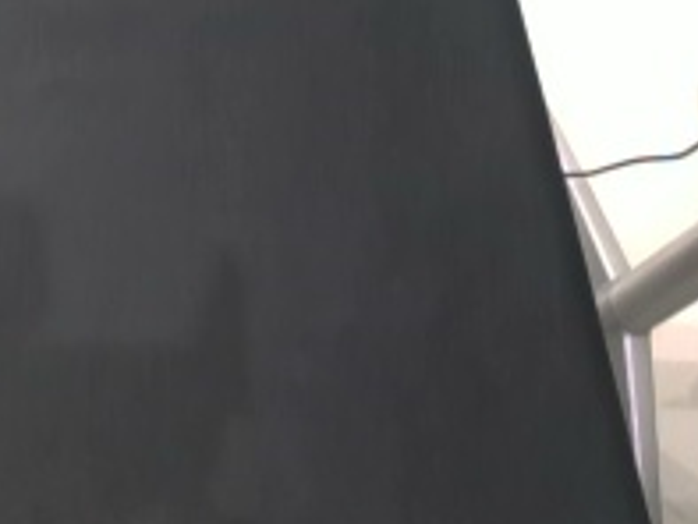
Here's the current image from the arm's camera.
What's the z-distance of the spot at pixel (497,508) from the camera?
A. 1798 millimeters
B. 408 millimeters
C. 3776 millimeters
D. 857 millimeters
B
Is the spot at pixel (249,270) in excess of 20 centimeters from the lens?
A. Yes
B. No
A
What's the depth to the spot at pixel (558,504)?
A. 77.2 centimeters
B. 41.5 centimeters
B
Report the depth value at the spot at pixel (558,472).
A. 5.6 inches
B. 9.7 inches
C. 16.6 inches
C
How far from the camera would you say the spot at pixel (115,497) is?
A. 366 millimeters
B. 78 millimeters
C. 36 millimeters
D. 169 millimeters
A
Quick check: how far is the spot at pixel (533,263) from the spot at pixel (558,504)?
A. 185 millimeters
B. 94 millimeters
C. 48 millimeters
B
